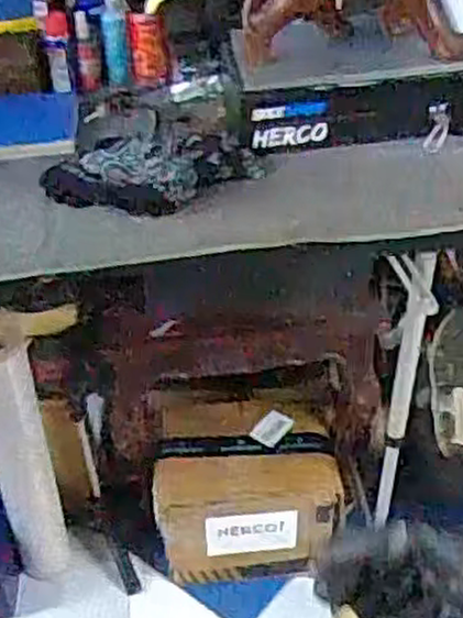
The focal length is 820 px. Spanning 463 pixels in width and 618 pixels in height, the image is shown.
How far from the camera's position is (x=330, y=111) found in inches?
42.48

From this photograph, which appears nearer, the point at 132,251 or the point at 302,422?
the point at 132,251

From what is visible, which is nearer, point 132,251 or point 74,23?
point 132,251

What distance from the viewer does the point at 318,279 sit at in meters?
1.23

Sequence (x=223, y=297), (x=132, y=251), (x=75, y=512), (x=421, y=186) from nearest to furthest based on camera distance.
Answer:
(x=132, y=251), (x=421, y=186), (x=223, y=297), (x=75, y=512)

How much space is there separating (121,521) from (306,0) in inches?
34.50

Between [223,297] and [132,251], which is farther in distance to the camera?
[223,297]

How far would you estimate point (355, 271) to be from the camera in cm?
121.5

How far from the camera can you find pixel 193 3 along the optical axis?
48.60 inches

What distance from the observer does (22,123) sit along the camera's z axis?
1.20 meters

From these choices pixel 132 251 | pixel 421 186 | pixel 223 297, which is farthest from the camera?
pixel 223 297

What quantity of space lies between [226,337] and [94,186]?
0.38 meters

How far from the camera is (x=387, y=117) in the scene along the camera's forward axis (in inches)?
42.85

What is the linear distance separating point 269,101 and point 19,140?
37.2 centimetres

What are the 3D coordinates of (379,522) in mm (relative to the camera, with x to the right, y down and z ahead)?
(247, 358, 1389)

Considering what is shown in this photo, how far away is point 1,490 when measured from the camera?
1334mm

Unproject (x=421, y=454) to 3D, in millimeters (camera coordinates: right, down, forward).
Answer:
(310, 239, 1368)

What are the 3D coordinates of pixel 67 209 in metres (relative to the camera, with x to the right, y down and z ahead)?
(-0.204, -0.124, 1.002)

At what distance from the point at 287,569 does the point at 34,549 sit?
1.405 feet

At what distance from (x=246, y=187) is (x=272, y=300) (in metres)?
0.28

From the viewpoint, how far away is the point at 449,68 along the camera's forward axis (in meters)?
1.06

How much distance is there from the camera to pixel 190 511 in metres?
1.27

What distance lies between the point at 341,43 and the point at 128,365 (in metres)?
0.58
